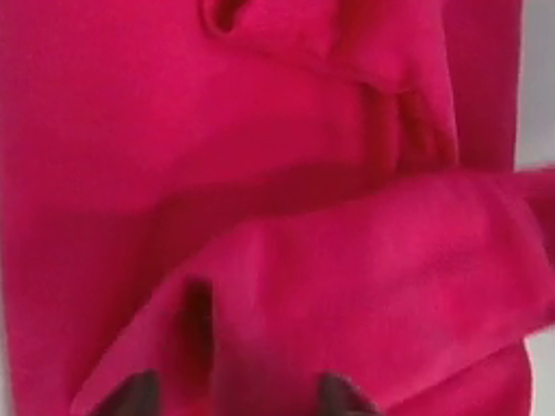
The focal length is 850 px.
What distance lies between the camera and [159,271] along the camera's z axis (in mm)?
185

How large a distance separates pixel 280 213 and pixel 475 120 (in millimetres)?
73

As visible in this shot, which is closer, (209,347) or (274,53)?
(209,347)

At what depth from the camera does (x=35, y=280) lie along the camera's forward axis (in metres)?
0.175

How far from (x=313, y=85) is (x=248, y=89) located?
0.060 feet

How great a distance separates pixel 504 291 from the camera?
184 mm

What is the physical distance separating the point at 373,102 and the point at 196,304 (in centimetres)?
7.6

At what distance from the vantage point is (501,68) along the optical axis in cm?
24.4

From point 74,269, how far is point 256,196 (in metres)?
0.046

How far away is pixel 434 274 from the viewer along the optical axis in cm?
17.9

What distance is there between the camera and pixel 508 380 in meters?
0.231

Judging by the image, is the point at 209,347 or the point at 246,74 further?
the point at 246,74

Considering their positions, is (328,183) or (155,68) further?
(328,183)

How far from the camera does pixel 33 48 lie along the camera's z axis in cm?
16.9

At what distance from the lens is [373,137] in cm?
21.4

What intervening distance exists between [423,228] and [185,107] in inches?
2.30

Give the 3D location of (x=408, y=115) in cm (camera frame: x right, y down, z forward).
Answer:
(3.2, -2.2, 21.6)

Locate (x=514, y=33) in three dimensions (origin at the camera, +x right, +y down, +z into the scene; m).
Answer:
(0.066, -0.048, 0.246)

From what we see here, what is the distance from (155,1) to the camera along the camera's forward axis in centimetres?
18.1

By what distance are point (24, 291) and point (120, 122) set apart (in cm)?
4.1

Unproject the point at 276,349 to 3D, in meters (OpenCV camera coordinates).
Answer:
(-0.001, 0.028, 0.159)
